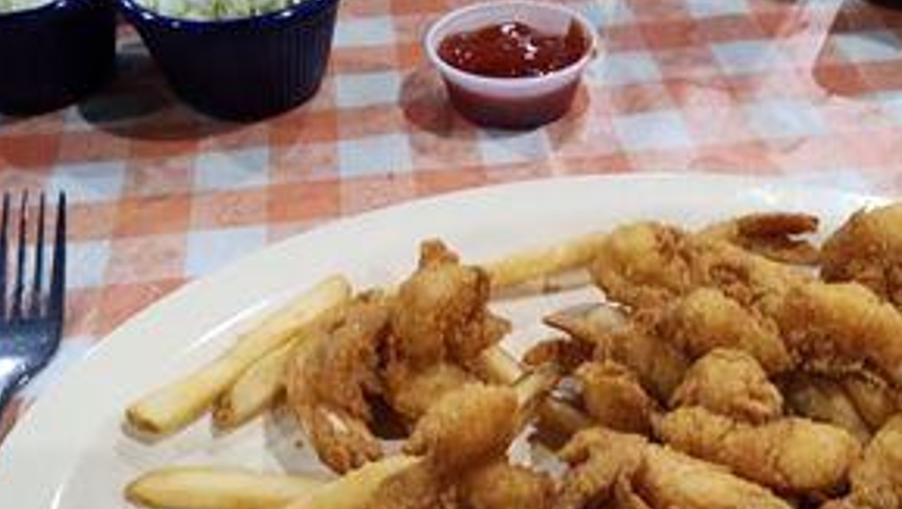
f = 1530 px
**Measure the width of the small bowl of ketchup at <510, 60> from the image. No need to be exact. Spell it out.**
Six centimetres.

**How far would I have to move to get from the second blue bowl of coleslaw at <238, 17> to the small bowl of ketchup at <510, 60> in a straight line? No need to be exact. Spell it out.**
Ten centimetres.

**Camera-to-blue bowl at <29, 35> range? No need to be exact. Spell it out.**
Fifty-two centimetres.

